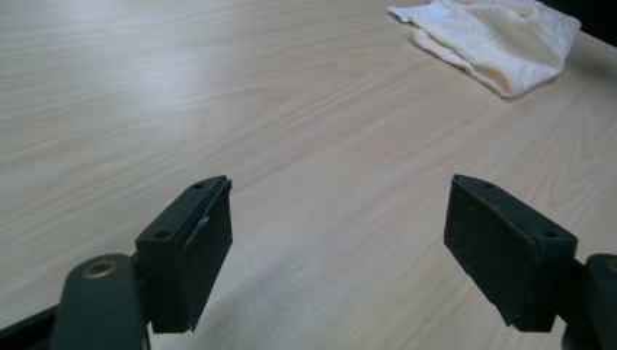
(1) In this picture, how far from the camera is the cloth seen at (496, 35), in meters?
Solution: 0.326 m
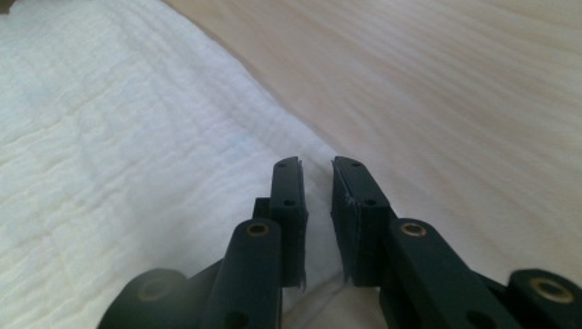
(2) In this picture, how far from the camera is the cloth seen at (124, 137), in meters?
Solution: 0.134 m
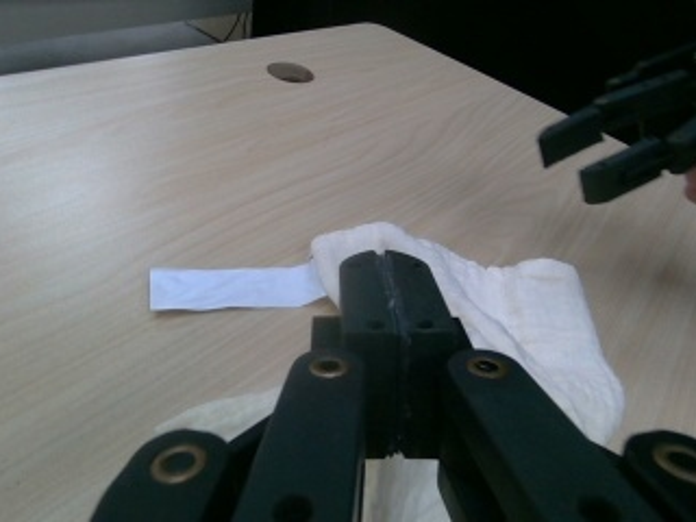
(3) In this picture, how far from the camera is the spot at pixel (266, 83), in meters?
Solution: 0.446 m
